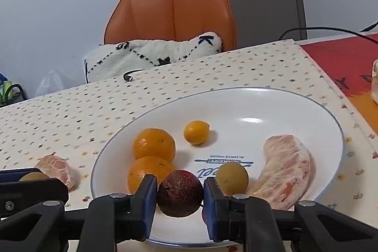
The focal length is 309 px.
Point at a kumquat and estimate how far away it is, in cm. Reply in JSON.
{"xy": [197, 133], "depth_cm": 30.1}
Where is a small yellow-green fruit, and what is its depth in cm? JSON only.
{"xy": [232, 178], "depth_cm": 22.3}
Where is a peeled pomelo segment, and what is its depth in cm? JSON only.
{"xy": [287, 169], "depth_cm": 21.2}
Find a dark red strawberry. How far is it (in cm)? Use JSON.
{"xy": [180, 193], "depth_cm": 12.5}
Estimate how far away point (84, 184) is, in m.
0.30
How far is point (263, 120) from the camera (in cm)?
29.9
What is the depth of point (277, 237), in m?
0.07
